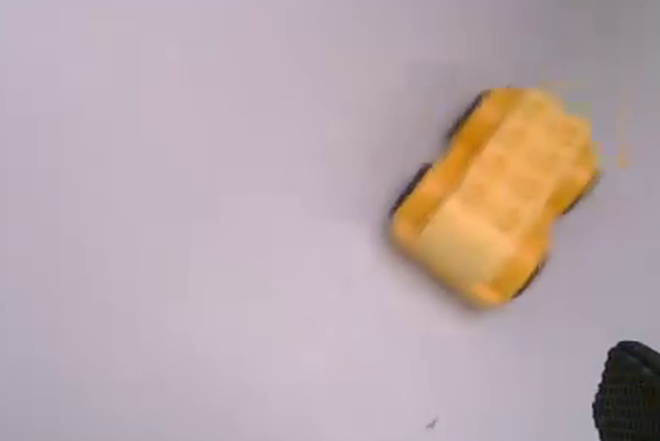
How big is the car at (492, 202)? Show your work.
True size: about 8.8 cm
Edge pixels: (436, 277), (564, 109)
Apparent size = sqrt((564 - 436)^2 + (277 - 109)^2) = 211 px
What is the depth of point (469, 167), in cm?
25.5
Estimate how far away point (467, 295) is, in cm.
25.2
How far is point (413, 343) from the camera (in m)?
0.261
